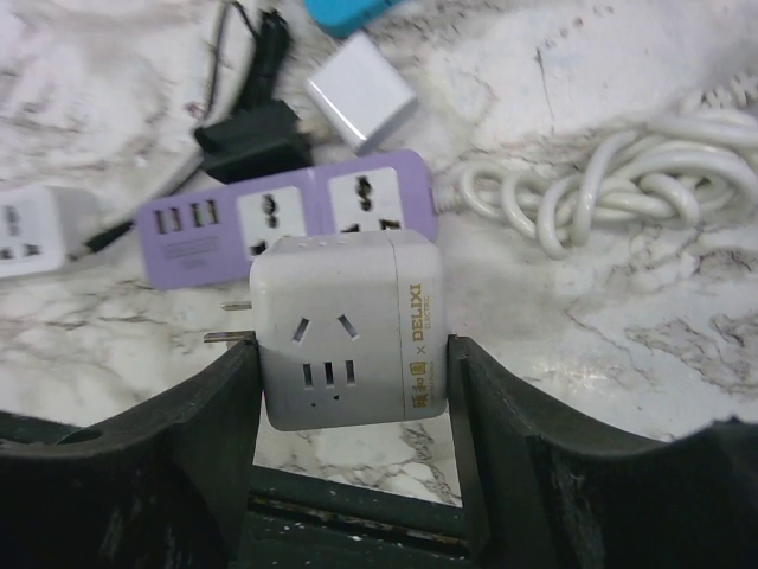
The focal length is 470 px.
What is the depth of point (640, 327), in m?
0.240
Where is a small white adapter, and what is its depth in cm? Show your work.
Location: (351, 328)
Opposite edges: (258, 337), (444, 320)
Size in pixels = sqrt((444 - 258)**2 + (337 - 320)**2) = 187 px
True size ~ 5.4 cm
Depth = focal length * true size / size in pixels = 470 * 5.4 / 187 = 13.6 cm
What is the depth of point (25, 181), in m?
0.294
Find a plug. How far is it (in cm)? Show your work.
Location: (45, 222)
Opposite edges: (49, 186), (49, 272)
Size in pixels = 272 - 186 = 86 px
True size ~ 4.8 cm
Depth = focal length * true size / size in pixels = 470 * 4.8 / 86 = 26.2 cm
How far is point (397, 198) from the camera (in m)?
0.225
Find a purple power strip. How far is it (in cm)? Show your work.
Location: (201, 237)
Opposite edges: (143, 250), (431, 192)
Size in pixels = sqrt((431 - 143)**2 + (250 - 192)**2) = 294 px
True size ~ 15.8 cm
Depth = focal length * true size / size in pixels = 470 * 15.8 / 294 = 25.3 cm
